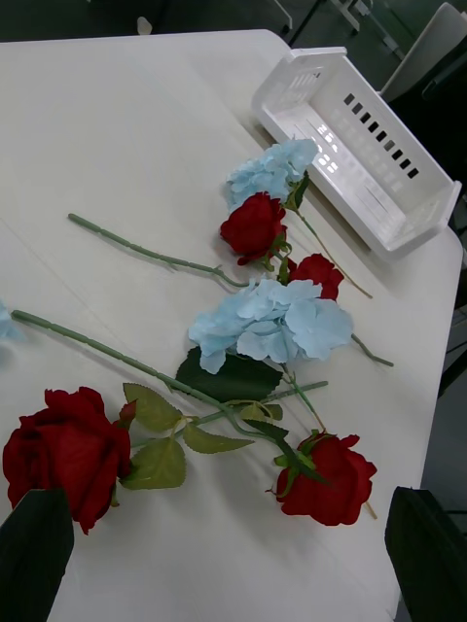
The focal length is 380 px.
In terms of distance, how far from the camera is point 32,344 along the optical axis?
30.2cm

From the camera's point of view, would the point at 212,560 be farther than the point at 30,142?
No

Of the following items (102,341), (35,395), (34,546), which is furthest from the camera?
(102,341)

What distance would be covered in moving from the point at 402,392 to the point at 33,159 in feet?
1.757

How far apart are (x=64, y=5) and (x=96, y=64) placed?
170.6cm

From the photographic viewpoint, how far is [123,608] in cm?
25.6

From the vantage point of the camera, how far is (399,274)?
0.687 meters

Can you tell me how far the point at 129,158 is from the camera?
0.455m

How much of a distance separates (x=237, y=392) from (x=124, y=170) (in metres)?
0.286

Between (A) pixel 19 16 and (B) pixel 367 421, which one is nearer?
(B) pixel 367 421

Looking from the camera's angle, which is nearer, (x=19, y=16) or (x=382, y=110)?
(x=382, y=110)

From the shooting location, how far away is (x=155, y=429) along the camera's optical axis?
303 millimetres

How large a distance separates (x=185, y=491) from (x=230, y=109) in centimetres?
58.3

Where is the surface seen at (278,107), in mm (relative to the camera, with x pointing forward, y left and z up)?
(681, -85, 367)

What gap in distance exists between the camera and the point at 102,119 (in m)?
0.461

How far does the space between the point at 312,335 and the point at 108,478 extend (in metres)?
0.198

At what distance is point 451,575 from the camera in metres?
0.080

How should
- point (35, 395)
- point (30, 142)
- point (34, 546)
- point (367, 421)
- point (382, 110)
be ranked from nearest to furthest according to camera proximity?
point (34, 546)
point (35, 395)
point (30, 142)
point (367, 421)
point (382, 110)

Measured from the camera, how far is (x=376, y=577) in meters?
0.373

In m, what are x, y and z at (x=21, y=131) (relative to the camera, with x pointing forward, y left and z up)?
(0.389, 0.216, 0.186)

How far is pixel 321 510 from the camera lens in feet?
1.059

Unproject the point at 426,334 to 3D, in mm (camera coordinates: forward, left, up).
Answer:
(641, -330, -40)

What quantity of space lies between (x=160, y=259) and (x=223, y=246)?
96mm
